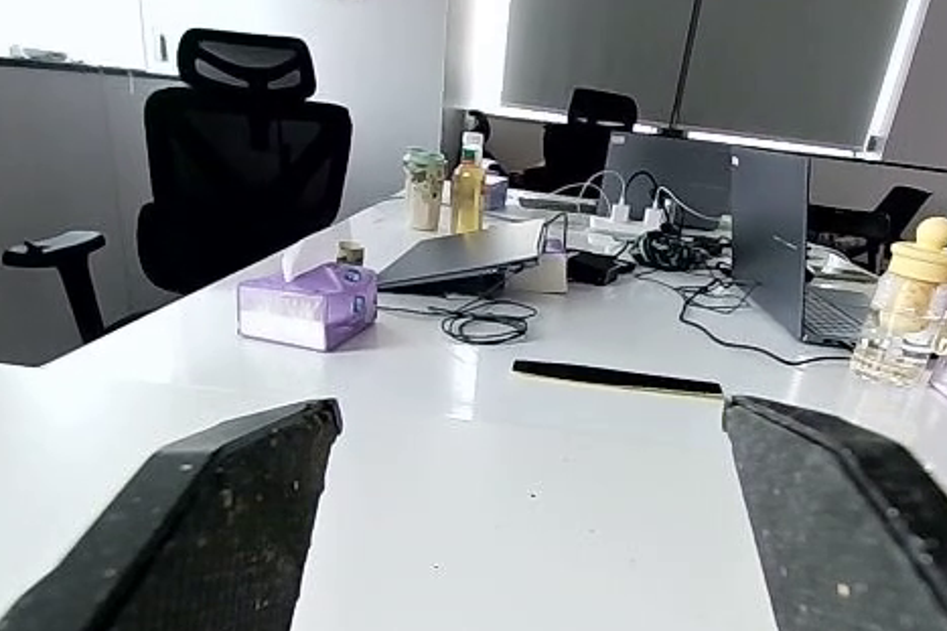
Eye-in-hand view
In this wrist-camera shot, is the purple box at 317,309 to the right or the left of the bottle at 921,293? left
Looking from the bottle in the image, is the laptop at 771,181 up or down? up
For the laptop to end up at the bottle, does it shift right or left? right
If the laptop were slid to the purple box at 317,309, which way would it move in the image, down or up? down
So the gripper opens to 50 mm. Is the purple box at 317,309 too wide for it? yes
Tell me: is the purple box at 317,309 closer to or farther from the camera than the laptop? closer
